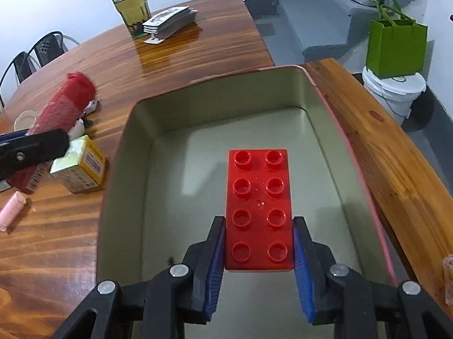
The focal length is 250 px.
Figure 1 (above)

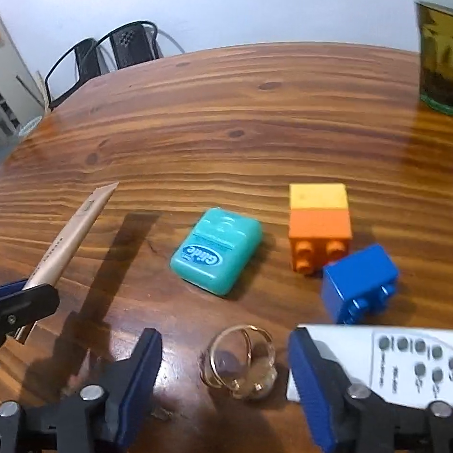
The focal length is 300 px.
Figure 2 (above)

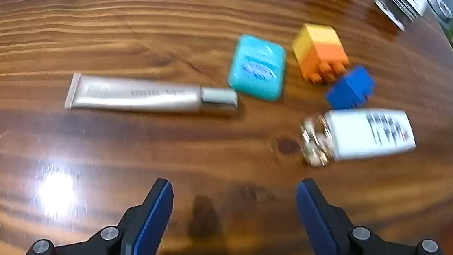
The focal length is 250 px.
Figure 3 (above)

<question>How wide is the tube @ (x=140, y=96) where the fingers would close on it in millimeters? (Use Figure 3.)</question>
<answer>About 22 mm</answer>
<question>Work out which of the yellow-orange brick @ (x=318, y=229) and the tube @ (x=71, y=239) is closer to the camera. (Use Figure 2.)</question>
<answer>The yellow-orange brick</answer>
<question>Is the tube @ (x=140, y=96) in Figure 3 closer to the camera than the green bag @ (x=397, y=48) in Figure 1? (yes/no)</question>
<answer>Yes</answer>
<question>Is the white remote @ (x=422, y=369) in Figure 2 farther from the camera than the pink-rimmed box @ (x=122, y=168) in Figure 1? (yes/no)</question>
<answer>No</answer>
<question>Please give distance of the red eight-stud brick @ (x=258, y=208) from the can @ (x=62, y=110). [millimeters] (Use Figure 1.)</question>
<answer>About 136 mm</answer>
